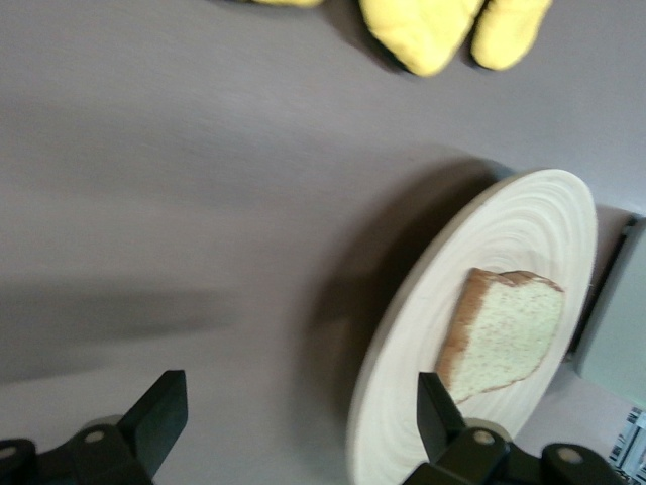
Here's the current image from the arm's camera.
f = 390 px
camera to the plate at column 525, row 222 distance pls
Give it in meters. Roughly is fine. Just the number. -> 0.30
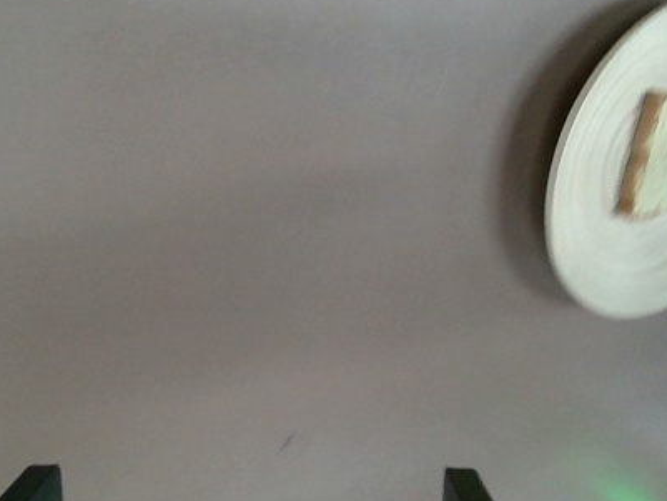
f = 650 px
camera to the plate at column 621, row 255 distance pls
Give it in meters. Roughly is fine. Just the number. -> 0.64
